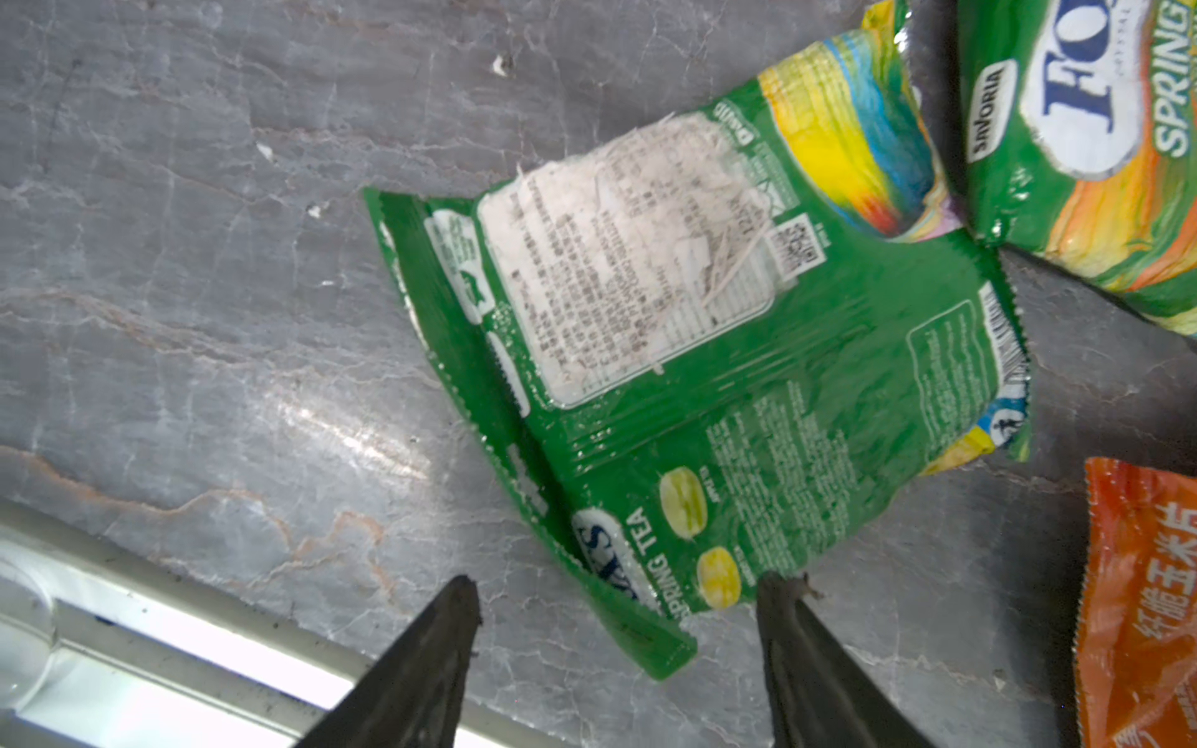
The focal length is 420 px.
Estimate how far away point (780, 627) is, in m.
0.076
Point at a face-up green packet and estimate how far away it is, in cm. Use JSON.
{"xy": [1095, 163], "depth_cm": 11.1}
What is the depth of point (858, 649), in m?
0.145
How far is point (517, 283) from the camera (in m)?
0.106
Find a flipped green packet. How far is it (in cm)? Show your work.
Pixel: (712, 362)
Edges: (484, 446), (1000, 237)
Span in the image = √((1000 - 484)² + (446 - 237)²) = 557 px
Real span ≈ 14.3 cm
Depth = focal length × real span / span in the image = 420 × 14.3 / 557 = 10.8 cm
